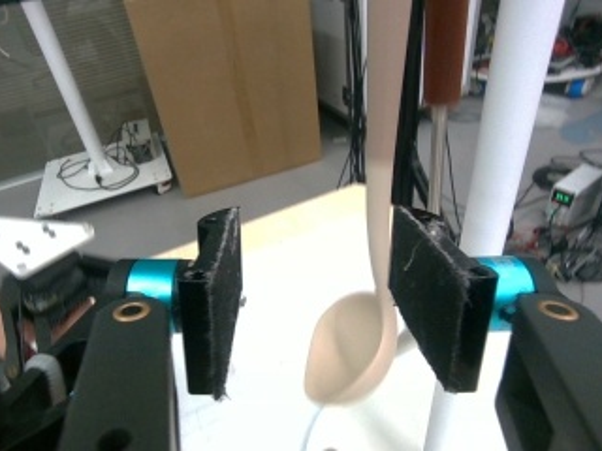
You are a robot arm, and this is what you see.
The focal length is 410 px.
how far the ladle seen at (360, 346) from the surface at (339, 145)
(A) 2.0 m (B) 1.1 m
(A) 2.0 m
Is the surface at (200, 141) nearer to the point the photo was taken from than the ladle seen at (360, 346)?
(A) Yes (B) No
(B) No
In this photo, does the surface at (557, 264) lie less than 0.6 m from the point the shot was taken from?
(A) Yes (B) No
(B) No
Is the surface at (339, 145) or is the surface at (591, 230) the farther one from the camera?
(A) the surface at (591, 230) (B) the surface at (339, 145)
(B) the surface at (339, 145)
